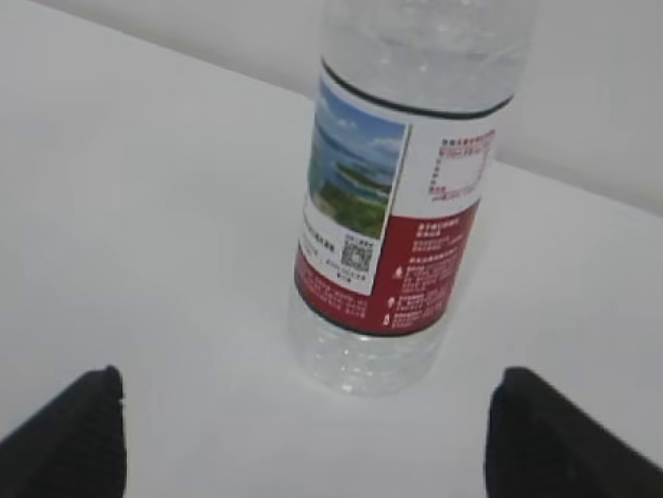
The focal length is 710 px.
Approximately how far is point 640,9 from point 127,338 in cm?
30.4

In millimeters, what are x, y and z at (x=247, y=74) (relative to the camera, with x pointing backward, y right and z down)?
(-507, -61, -125)

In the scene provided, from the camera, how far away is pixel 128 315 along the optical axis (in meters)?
0.298

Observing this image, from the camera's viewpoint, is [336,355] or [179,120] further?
[179,120]

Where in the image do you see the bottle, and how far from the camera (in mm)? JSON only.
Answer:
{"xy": [401, 188], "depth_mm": 223}

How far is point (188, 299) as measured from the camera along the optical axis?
0.311 m

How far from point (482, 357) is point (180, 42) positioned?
339mm

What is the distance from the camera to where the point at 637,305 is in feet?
1.150

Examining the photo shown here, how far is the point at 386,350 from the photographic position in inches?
10.50

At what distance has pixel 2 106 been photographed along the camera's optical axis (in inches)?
16.57

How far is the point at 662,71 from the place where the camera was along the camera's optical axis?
0.387m

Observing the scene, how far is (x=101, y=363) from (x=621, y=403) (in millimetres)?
212

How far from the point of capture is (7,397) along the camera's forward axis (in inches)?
10.13

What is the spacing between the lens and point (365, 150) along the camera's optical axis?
0.721 ft

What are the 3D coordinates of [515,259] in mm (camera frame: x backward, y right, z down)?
(-368, 95, 5)

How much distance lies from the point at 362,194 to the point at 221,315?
108 millimetres

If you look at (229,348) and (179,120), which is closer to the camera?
(229,348)

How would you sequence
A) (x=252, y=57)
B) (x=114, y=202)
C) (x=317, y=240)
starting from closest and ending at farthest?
1. (x=317, y=240)
2. (x=114, y=202)
3. (x=252, y=57)
